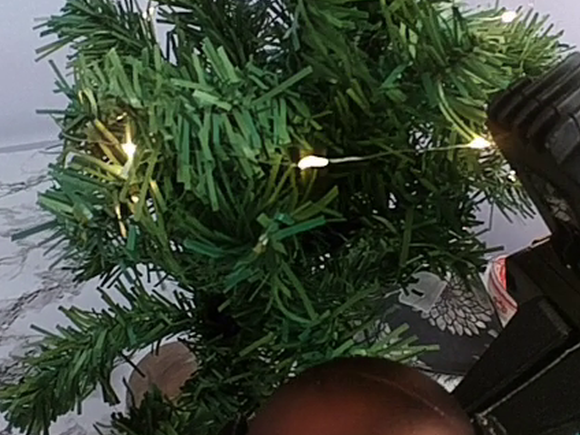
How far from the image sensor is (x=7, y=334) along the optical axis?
331mm

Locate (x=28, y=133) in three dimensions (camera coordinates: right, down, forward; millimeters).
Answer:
(-352, -107, 545)

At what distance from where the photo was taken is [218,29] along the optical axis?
16.2 centimetres

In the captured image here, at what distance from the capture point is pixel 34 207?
0.451 metres

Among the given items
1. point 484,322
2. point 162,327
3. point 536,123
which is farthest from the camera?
point 484,322

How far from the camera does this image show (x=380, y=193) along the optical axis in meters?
0.156

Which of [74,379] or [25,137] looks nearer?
[74,379]

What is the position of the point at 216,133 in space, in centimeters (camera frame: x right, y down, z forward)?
(-1.8, -2.1, 11.2)

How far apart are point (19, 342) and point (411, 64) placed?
1.188 ft

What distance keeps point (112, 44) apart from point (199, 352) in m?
0.131

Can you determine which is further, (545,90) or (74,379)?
(74,379)

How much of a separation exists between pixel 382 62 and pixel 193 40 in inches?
3.02

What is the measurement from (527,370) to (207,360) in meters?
0.131

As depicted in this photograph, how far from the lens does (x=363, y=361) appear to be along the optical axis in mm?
87

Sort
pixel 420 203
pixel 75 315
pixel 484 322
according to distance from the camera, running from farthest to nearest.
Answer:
pixel 484 322 → pixel 75 315 → pixel 420 203

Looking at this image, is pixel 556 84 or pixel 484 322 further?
pixel 484 322

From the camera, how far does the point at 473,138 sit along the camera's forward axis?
0.130 metres

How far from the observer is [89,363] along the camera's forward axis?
173 mm

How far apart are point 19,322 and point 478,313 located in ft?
1.639

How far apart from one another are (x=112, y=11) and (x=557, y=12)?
0.711m

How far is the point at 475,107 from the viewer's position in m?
0.123

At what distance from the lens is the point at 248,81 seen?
131mm

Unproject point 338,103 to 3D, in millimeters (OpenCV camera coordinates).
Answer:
(14, -35, 137)
